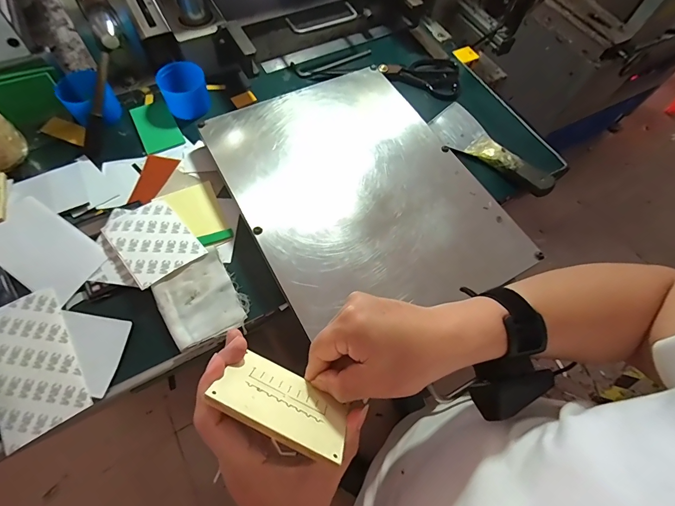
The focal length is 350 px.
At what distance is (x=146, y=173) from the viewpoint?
1.574 feet

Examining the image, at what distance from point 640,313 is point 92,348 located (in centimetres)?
51.2

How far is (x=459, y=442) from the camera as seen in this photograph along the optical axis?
0.974 feet

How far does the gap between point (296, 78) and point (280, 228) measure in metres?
0.305

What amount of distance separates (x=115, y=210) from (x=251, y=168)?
0.178m

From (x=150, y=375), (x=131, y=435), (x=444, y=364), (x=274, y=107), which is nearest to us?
(x=444, y=364)

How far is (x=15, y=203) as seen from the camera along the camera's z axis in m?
0.436

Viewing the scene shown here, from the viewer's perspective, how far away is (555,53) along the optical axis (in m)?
1.248

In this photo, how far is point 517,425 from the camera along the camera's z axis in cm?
28.4

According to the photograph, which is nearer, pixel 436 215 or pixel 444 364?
pixel 444 364

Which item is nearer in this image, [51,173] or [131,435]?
[51,173]

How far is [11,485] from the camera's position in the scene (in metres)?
1.028

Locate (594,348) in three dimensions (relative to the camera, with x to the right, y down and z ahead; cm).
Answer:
(21.8, 8.1, 30.5)

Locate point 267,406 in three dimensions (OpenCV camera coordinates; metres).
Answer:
(-0.050, 0.108, 0.252)

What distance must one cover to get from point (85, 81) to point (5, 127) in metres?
0.122

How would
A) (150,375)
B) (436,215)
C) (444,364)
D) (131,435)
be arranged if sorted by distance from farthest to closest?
(131,435) > (436,215) > (150,375) > (444,364)

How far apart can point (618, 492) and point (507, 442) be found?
88 millimetres

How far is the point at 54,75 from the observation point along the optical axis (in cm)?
47.8

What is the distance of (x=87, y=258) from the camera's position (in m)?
0.409

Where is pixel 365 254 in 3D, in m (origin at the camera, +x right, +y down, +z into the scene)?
(0.031, 0.001, 0.406)

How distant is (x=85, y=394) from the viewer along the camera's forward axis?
352 mm

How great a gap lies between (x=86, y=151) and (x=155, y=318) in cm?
27.8

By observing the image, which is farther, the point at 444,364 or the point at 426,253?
the point at 426,253
